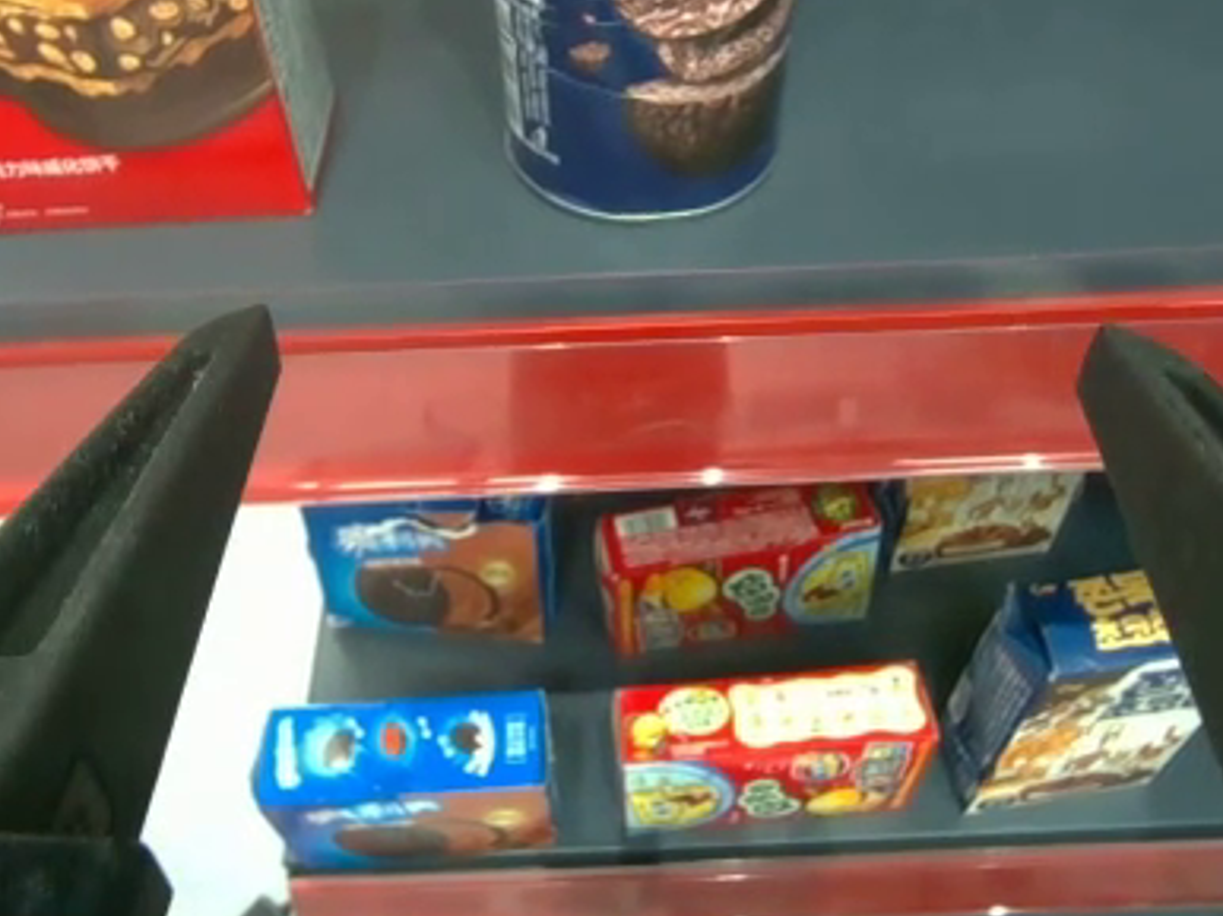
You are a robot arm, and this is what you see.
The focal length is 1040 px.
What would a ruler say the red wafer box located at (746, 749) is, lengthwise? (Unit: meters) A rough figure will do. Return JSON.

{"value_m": 0.14}

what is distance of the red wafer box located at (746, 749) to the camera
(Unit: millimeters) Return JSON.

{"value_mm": 471}

